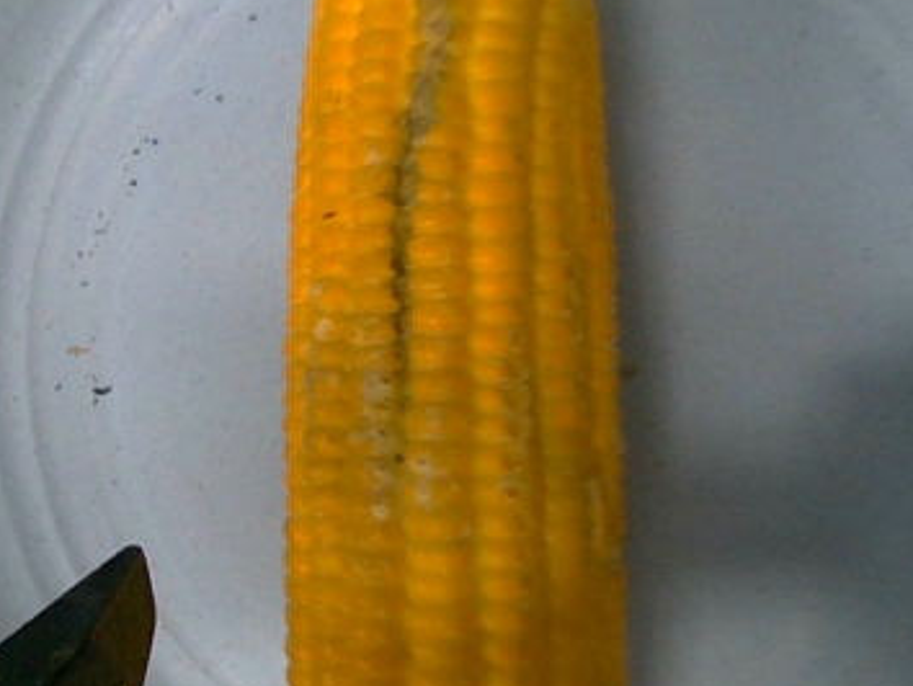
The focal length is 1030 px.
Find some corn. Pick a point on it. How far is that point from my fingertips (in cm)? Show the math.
Where the fingertips would meet: at (548, 573), depth: about 10.0 cm
Corn: at (452, 426), depth: about 12.7 cm
Forward = object depth - fingertip depth = 12.7 - 10.0 = 2.7 cm
Right of the fingertips: about -1.0 cm
Down from the fingertips: about -1.2 cm
Straight-line distance = sqrt(forward^2 + right^2 + down^2) = sqrt(2.7^2 + (-1.0)^2 + (-1.2)^2) = 3.1 cm
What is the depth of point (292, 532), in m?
0.135
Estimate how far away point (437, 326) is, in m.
0.128
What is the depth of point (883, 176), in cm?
16.0
